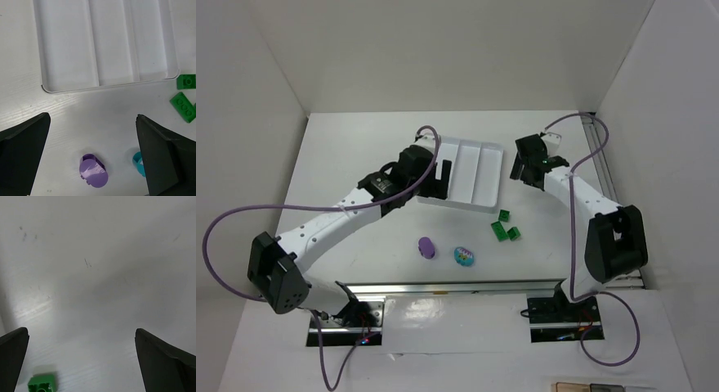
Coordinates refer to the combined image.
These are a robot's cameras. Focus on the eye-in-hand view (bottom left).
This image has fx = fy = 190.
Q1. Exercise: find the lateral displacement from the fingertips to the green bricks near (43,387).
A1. Probably 5.2 cm left.

